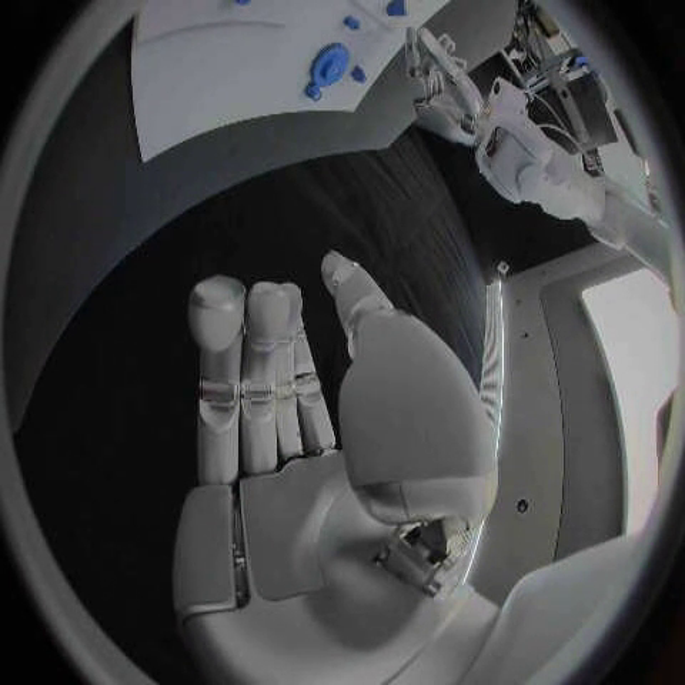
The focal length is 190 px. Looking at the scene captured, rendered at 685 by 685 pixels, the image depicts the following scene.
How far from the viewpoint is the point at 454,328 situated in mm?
1326

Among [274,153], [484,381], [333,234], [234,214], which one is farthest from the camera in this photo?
[484,381]

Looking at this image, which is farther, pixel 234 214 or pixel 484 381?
pixel 484 381

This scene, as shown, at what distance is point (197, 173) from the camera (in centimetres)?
17.8

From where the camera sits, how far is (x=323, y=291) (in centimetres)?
69.6

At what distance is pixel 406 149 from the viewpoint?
1.41 metres

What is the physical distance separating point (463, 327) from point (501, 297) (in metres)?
1.27

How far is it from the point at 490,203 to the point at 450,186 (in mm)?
563

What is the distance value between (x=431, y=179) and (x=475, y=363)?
1584 mm

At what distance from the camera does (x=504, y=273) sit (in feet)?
6.71

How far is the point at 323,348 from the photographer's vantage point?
67.0 cm

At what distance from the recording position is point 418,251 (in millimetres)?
1162

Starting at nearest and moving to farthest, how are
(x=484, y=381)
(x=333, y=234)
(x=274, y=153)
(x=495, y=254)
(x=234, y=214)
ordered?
(x=274, y=153) < (x=234, y=214) < (x=333, y=234) < (x=484, y=381) < (x=495, y=254)

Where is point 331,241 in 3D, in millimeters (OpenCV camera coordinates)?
(-19, -328, 752)

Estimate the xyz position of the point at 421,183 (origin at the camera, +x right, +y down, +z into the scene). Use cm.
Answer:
(78.1, -115.9, 143.2)

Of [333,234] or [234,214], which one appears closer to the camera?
[234,214]

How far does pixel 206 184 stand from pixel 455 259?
6.430ft

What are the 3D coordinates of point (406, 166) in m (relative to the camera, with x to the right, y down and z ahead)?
(0.594, -1.197, 1.318)

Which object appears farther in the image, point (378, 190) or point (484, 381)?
point (484, 381)

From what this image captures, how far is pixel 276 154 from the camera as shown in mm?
275

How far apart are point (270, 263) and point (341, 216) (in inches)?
16.26

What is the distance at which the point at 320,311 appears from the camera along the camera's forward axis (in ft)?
2.24

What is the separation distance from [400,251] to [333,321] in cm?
61.9
